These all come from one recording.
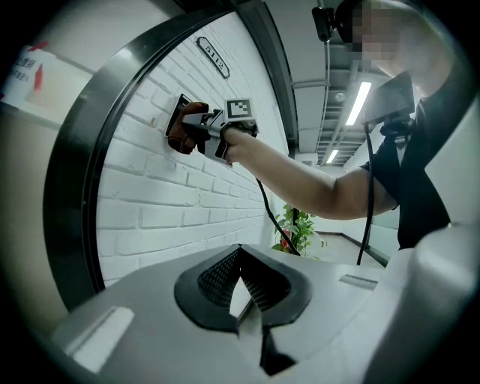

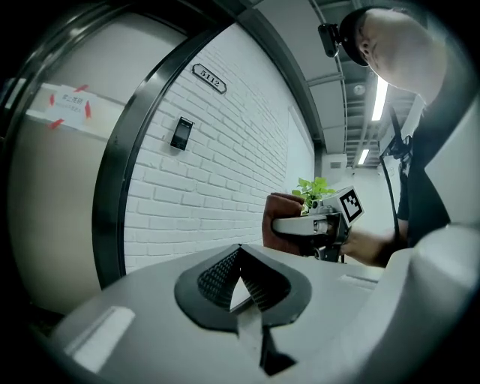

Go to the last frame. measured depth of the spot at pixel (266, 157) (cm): 103.4
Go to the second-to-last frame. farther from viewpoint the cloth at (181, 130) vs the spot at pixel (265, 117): spot at pixel (265, 117)
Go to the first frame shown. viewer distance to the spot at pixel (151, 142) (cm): 23.1
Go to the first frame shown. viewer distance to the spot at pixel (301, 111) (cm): 197.4
